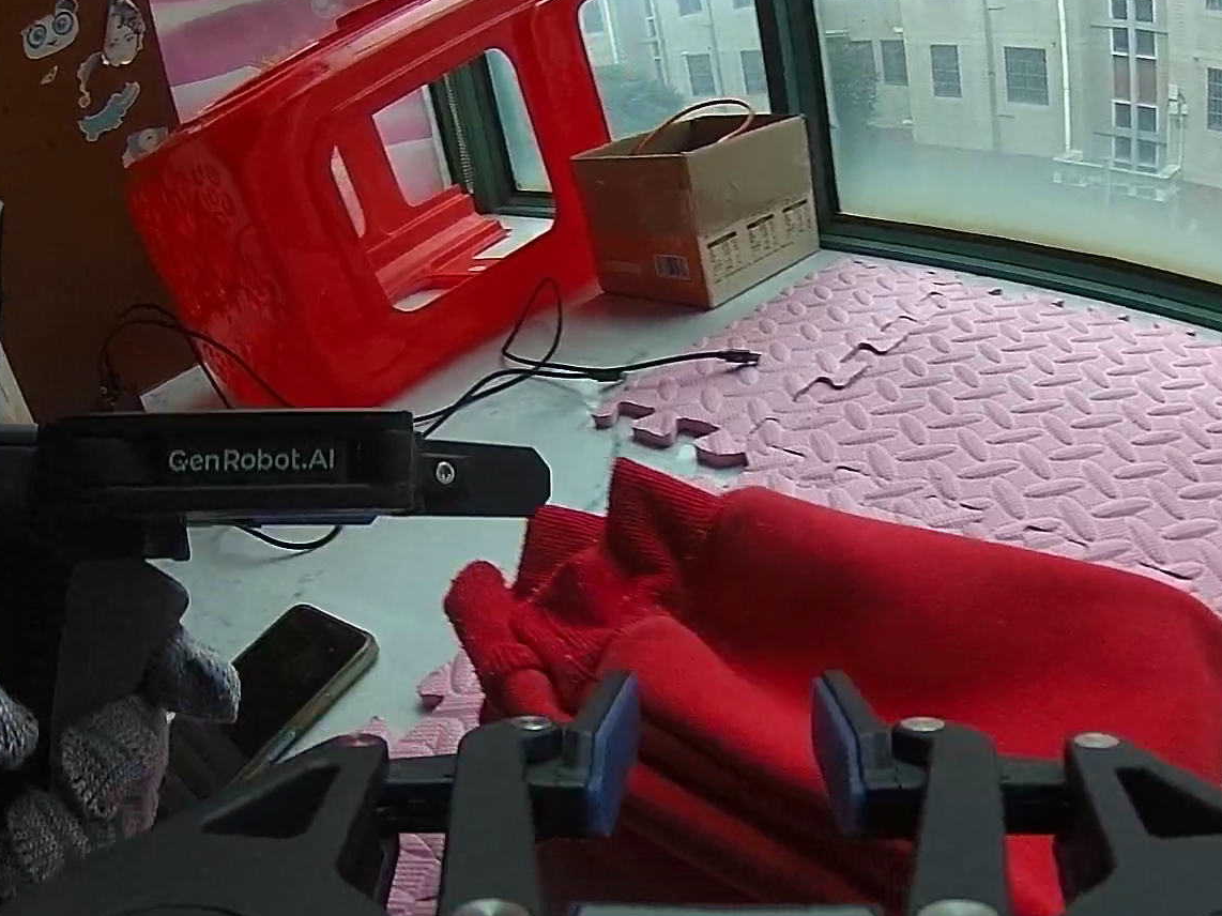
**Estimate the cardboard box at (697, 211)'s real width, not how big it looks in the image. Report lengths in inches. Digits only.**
8.6

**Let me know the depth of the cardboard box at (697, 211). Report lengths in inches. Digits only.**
24.9

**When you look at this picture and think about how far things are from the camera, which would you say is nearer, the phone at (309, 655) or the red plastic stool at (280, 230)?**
phone

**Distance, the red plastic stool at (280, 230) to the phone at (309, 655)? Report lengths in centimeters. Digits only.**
32.9

